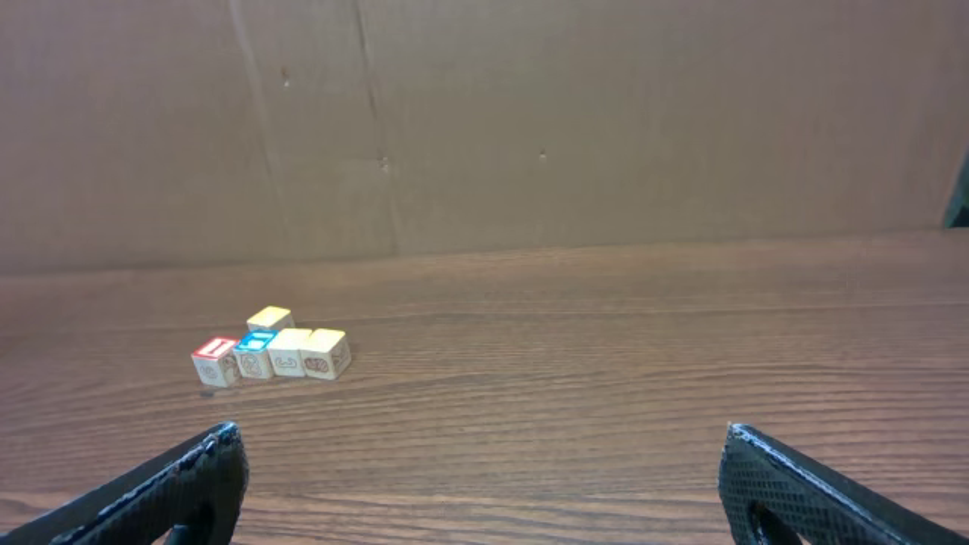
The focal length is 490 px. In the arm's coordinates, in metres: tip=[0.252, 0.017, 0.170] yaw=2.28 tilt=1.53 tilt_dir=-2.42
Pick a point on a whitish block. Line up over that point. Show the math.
Whitish block: pixel (214, 358)
Going straight down, the gripper lands: below the image
Error right in the image ~ -0.244 m
Error up in the image ~ 0.264 m
Image right, in the arm's axes = (cos(yaw), sin(yaw)) = (cos(2.28), sin(2.28)) = (-0.651, 0.759)
Image up, in the arm's axes = (-sin(yaw), cos(yaw)) = (-0.759, -0.651)
Move = error right * image right + error up * image up = -0.244 * (-0.651, 0.759) + 0.264 * (-0.759, -0.651) = (-0.042, -0.357) m
Goal = tip + move = (0.252, 0.017) + (-0.042, -0.357) = (0.210, -0.340) m
Distance to move = sqrt((-0.042)**2 + (-0.357)**2) = 0.359 m
Already lined up (within 0.02 m)? 0.359 >= 0.02, so no
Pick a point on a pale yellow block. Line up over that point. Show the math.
Pale yellow block: pixel (283, 347)
Going straight down, the gripper lands: below the image
Error right in the image ~ -0.186 m
Error up in the image ~ 0.273 m
Image right, in the arm's axes = (cos(yaw), sin(yaw)) = (cos(2.28), sin(2.28)) = (-0.651, 0.759)
Image up, in the arm's axes = (-sin(yaw), cos(yaw)) = (-0.759, -0.651)
Move = error right * image right + error up * image up = -0.186 * (-0.651, 0.759) + 0.273 * (-0.759, -0.651) = (-0.086, -0.319) m
Goal = tip + move = (0.252, 0.017) + (-0.086, -0.319) = (0.166, -0.302) m
Distance to move = sqrt((-0.086)**2 + (-0.319)**2) = 0.330 m
Already lined up (within 0.02 m)? 0.330 >= 0.02, so no
